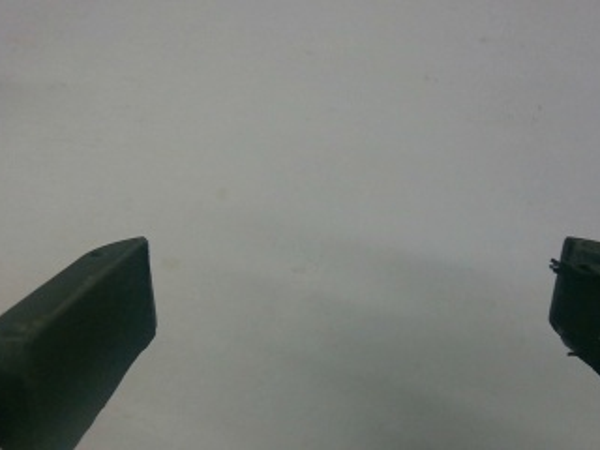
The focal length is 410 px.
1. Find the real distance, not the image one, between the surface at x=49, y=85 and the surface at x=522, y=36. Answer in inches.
12.8in
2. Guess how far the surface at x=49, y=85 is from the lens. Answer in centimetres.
28.6cm
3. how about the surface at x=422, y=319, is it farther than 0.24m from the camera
No
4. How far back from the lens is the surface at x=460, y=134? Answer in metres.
0.222m
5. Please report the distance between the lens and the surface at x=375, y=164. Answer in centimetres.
21.6cm
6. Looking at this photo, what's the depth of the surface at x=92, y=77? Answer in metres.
0.286m
